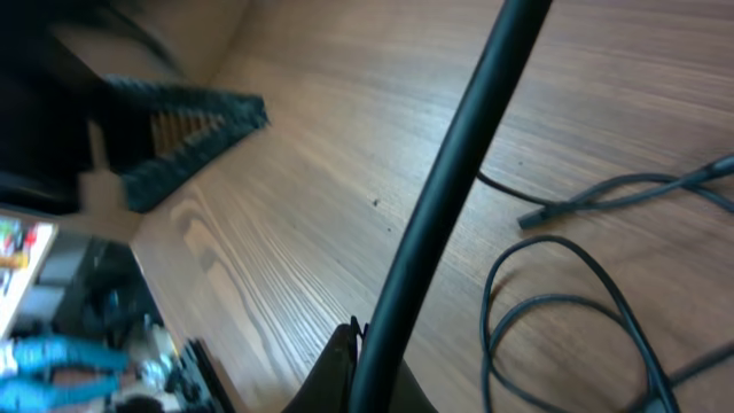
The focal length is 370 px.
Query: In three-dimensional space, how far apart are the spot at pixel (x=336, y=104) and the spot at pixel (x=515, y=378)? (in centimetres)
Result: 41.1 cm
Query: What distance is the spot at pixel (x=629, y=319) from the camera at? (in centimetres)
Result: 28.4 cm
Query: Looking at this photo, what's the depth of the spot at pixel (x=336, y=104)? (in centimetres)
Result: 54.6 cm
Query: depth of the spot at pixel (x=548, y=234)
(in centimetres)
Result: 33.3 cm
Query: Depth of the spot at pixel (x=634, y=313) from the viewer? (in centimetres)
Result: 28.3 cm
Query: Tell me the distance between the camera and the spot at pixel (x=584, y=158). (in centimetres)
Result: 33.0 cm
